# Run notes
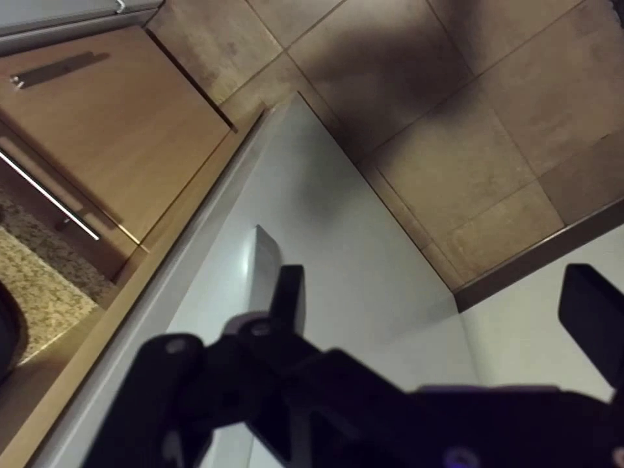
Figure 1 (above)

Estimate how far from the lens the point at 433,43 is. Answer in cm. 116.0 centimeters
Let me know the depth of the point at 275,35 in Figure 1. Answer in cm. 118.4 centimeters
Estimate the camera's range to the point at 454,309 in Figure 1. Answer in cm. 129.7 centimeters
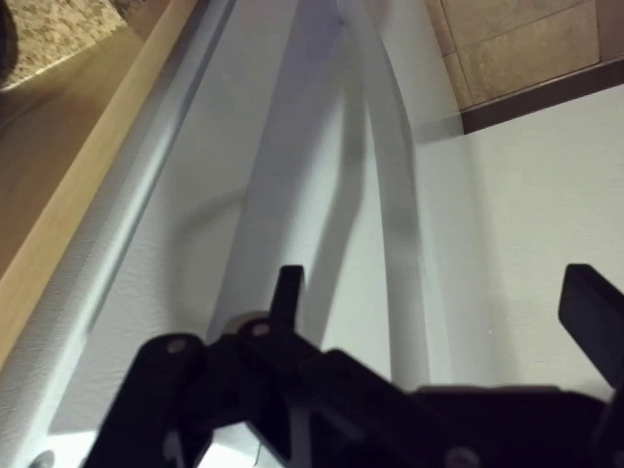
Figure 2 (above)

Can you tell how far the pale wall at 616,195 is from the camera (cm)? 99.2 centimeters
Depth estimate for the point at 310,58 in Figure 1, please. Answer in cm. 120.2 centimeters
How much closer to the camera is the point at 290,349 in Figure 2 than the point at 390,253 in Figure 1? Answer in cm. 96.4 centimeters
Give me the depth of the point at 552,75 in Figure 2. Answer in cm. 126.6 centimeters
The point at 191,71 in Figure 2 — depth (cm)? 31.2 centimeters
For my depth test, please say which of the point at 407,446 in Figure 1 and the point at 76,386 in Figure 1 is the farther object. the point at 76,386 in Figure 1
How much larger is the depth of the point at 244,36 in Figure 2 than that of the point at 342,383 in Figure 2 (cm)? 22.6 centimeters
